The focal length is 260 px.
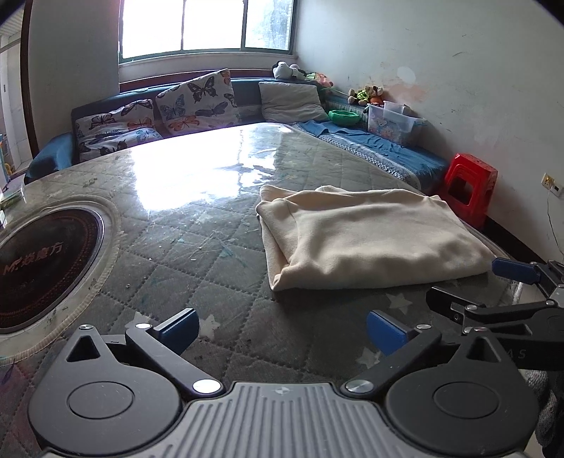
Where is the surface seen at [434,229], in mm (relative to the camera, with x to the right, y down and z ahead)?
(183, -23, 279)

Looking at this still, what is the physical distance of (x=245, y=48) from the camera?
7.585 ft

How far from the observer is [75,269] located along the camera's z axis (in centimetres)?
21.6

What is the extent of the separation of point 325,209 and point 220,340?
0.191 meters

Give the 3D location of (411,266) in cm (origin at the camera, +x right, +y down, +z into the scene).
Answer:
(12.2, 1.8, 22.7)

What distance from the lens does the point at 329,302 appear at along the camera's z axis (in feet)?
0.707

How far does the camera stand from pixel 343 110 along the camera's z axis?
2.121 meters

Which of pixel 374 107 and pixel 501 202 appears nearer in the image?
pixel 501 202

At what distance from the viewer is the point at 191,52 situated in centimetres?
204.8

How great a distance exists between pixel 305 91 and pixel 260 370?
7.985 feet

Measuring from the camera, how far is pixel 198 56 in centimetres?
205.3

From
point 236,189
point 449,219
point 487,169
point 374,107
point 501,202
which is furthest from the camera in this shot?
point 374,107

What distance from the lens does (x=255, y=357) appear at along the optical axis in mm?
172

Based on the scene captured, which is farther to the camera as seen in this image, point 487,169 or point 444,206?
point 487,169

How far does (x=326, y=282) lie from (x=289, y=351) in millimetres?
63

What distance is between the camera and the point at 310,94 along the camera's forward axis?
208.6 cm

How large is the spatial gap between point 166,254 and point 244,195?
13.9 cm

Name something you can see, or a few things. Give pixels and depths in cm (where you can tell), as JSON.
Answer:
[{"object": "round dark cooktop", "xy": [42, 260]}, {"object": "cream garment", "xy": [370, 236], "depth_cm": 26.0}, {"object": "quilted table cover", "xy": [218, 253], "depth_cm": 24.8}]
